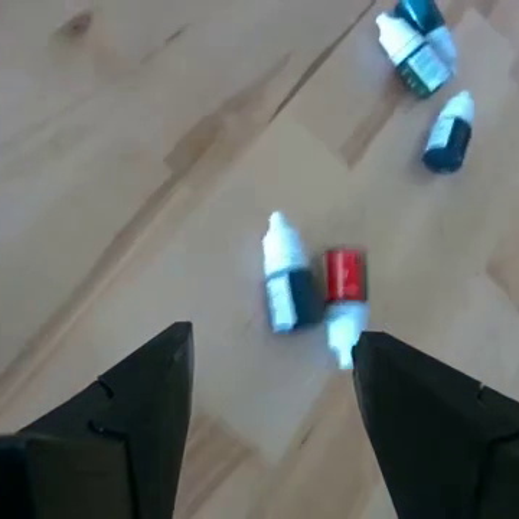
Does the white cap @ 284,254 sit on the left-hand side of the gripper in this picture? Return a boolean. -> false
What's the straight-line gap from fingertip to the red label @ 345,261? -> 104 mm
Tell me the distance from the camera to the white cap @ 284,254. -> 200 mm
